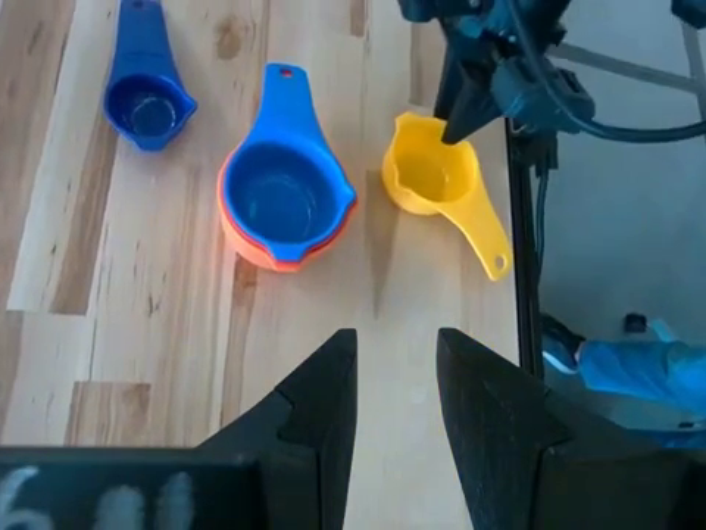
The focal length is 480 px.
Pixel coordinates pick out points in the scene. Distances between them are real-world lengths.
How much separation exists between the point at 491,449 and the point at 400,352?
0.929ft

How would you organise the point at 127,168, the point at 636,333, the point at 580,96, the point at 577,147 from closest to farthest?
1. the point at 580,96
2. the point at 127,168
3. the point at 636,333
4. the point at 577,147

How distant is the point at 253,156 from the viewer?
304 millimetres

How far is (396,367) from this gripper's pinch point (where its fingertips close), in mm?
249

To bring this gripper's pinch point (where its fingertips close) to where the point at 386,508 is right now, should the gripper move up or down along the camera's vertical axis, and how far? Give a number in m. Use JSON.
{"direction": "down", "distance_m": 0.147}

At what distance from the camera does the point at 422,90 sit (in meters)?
0.422

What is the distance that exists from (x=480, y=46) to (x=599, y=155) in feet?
4.962

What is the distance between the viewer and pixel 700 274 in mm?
1608

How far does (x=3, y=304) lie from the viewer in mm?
289

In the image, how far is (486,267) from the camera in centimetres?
36.7

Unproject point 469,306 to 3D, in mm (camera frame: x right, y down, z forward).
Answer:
(94, 34, 381)

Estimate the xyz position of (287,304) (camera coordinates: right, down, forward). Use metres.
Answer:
(-0.046, 0.028, 0.340)

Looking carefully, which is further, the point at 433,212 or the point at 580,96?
the point at 433,212

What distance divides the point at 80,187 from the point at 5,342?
0.107 metres

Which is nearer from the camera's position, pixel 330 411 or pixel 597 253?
pixel 330 411

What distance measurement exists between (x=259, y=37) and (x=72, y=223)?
8.06 inches

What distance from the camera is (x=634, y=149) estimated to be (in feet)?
5.478

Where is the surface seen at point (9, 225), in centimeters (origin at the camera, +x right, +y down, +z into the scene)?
(-21.7, -2.5, 30.1)

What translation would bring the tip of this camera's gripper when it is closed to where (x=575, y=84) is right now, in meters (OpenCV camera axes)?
(0.114, -0.121, 0.156)

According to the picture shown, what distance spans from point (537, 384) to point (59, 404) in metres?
0.300

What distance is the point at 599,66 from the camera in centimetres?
175.7

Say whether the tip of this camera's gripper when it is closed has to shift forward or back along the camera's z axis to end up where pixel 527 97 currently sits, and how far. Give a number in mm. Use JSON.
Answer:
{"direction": "forward", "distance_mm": 146}

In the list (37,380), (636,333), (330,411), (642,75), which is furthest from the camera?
(642,75)

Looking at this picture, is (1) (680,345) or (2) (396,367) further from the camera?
(1) (680,345)

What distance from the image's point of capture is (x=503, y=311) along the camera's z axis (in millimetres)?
390

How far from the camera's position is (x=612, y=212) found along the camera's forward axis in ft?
5.122

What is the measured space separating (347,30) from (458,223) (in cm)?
20.0
